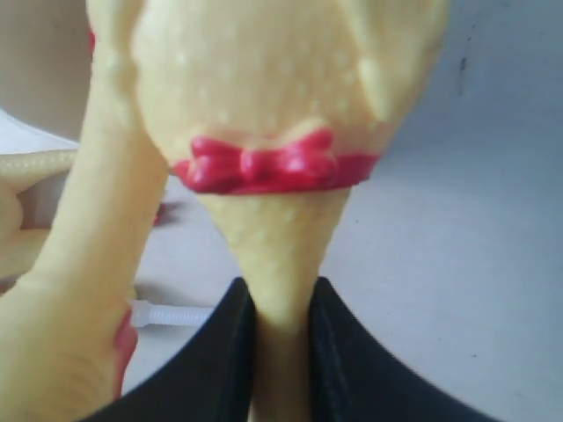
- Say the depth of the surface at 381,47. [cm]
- About 7.5 cm.
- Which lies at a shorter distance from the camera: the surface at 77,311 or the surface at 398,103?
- The surface at 398,103, it seems.
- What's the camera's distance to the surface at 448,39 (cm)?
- Maybe 27.0 cm.
